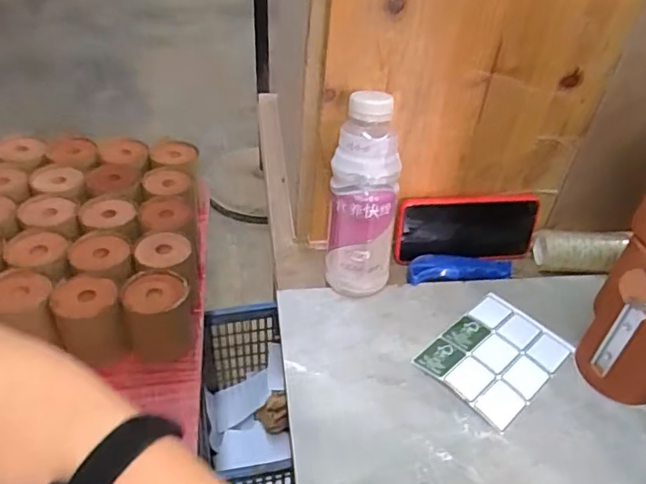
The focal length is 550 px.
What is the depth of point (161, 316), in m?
0.73
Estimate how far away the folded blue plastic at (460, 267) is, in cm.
61.8
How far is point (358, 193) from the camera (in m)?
0.51
